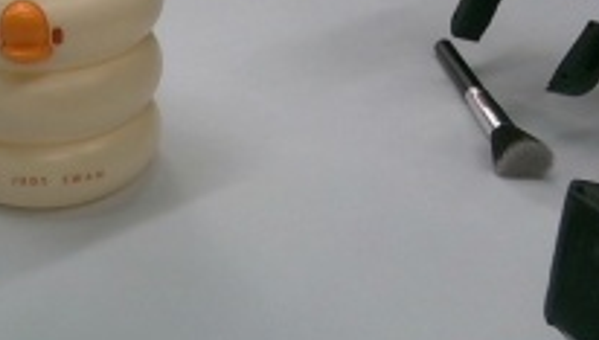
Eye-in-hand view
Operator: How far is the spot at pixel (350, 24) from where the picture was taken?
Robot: 47.7 cm
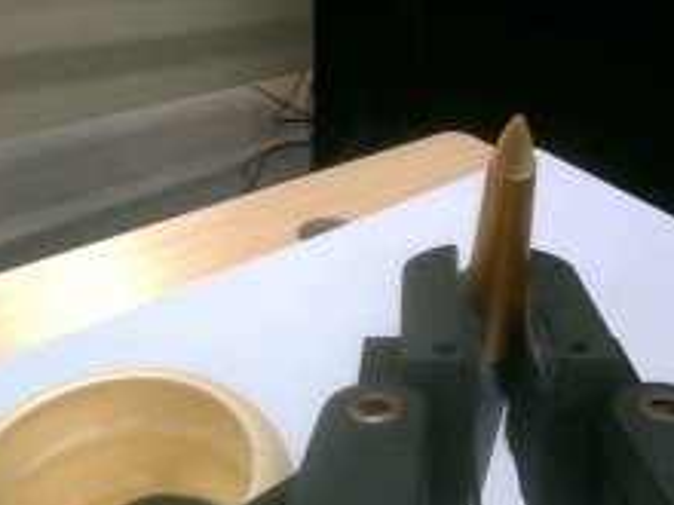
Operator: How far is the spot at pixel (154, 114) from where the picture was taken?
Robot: 190.1 cm
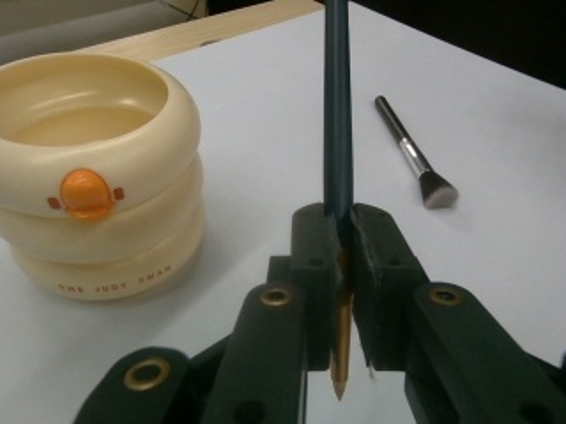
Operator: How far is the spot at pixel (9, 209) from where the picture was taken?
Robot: 15.8 cm
